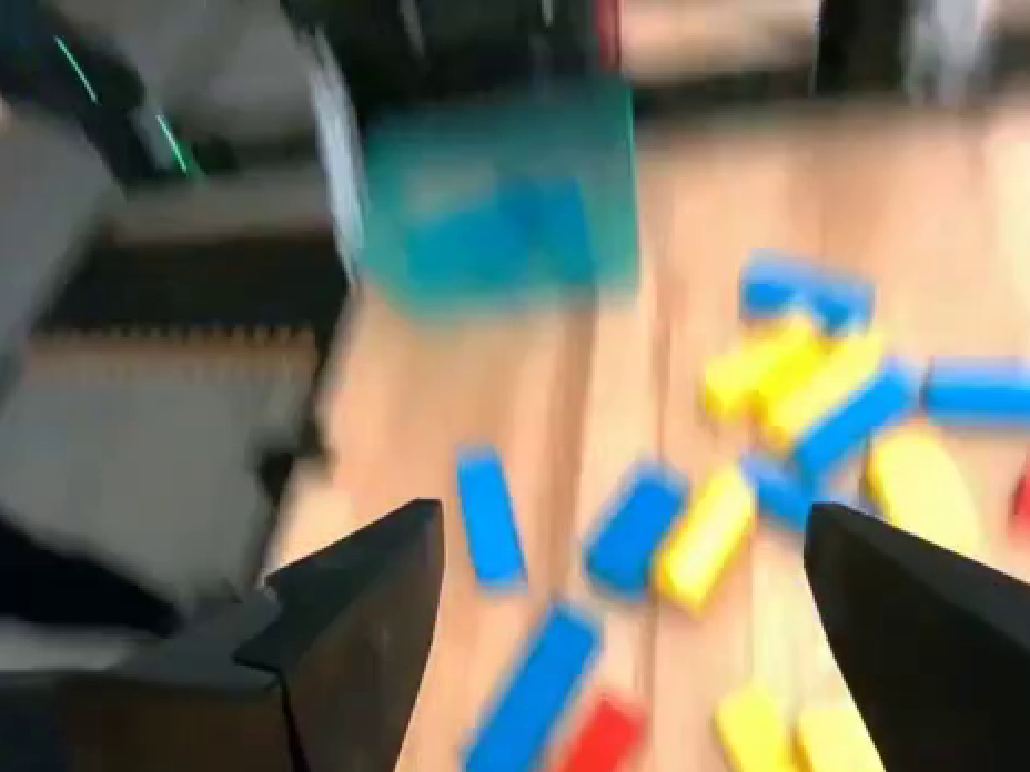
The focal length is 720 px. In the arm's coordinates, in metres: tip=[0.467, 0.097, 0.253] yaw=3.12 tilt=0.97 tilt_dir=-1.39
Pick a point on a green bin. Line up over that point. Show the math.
Green bin: at (500, 211)
Going straight down, the gripper lands at: (751, 752)
Error right in the image: about -0.124 m
Error up in the image: about 0.349 m
Image right, in the arm's axes = (cos(yaw), sin(yaw)) = (cos(3.12), sin(3.12)) = (-1.000, 0.022)
Image up, in the arm's axes = (-sin(yaw), cos(yaw)) = (-0.022, -1.000)
Move = error right * image right + error up * image up = -0.124 * (-1.000, 0.022) + 0.349 * (-0.022, -1.000) = (0.116, -0.352) m
Goal = tip + move = (0.467, 0.097) + (0.116, -0.352) = (0.583, -0.255) m
Length of the move = sqrt(0.116^2 + (-0.352)^2) = 0.371 m
Lined up already (within 0.02 m)? 0.371 >= 0.02, so no
